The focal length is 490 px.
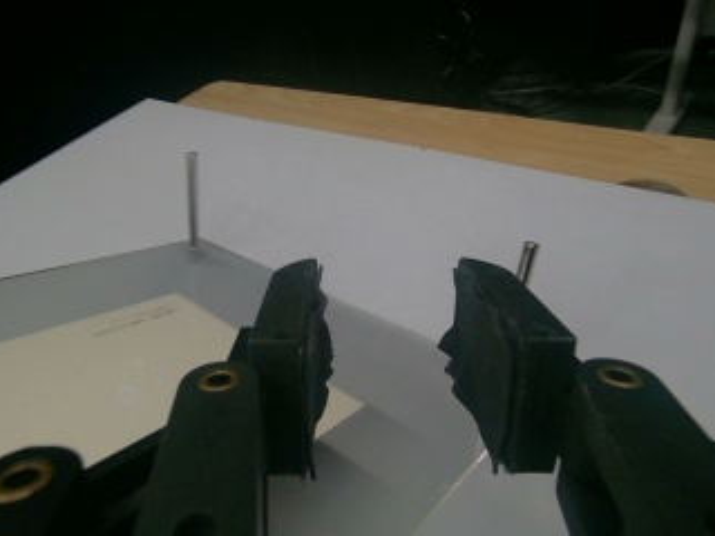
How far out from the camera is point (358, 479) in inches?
7.69

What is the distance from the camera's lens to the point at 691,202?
0.917 ft

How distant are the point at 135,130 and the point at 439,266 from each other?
1.306 ft

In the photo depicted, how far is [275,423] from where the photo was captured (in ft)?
0.234

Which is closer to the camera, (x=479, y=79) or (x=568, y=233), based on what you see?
(x=568, y=233)

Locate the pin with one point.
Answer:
[526, 260]

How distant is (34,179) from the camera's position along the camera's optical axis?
0.476 meters

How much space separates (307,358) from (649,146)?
1.220ft

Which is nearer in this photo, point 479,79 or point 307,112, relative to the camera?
point 307,112

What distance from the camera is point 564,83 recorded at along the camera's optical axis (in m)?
1.664

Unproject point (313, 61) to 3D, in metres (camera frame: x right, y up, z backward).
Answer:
(-0.131, 0.620, -1.450)

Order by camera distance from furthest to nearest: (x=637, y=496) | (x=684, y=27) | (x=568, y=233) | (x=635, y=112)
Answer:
(x=635, y=112), (x=684, y=27), (x=568, y=233), (x=637, y=496)

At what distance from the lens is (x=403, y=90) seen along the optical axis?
166.1 cm

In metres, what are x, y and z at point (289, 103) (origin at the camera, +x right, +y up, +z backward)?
(-0.076, 0.182, -0.535)

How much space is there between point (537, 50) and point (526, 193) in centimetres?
157.2

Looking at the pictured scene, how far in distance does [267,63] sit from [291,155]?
1065mm

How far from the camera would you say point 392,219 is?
32.0cm

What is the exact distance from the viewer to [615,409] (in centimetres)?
6.2
